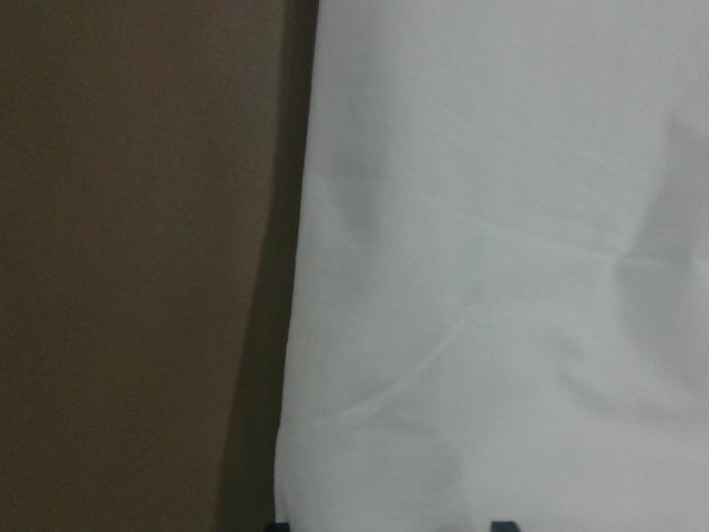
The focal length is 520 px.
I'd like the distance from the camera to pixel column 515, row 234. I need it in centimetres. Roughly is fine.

19cm or so.

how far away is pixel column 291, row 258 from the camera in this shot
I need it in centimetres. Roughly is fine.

15cm or so.

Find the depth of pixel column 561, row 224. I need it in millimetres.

197mm.

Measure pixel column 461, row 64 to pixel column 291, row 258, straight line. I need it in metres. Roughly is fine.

My estimate is 0.09m.

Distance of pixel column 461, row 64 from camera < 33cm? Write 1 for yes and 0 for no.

1

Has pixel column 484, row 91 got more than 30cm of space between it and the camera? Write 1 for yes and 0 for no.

0

